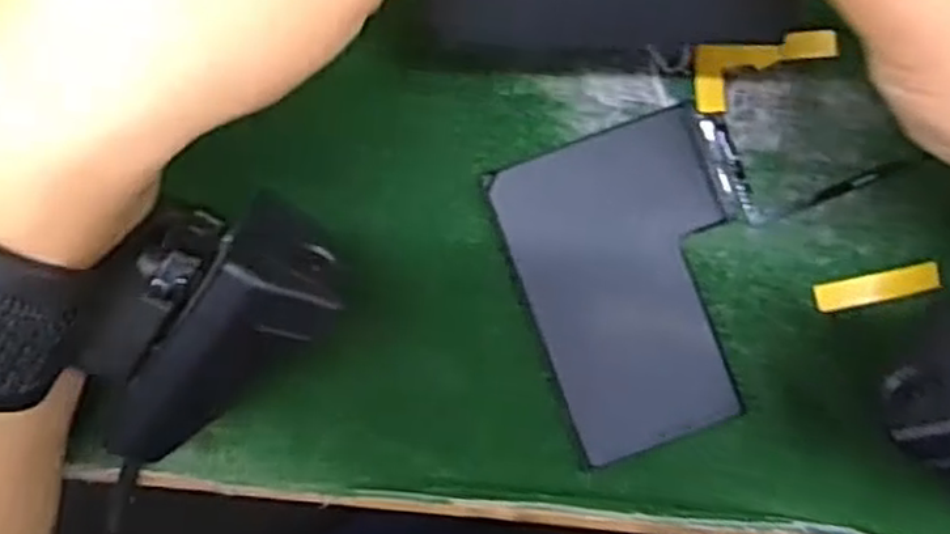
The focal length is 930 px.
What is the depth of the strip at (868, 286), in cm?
26.2
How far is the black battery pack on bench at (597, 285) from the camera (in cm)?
25.6
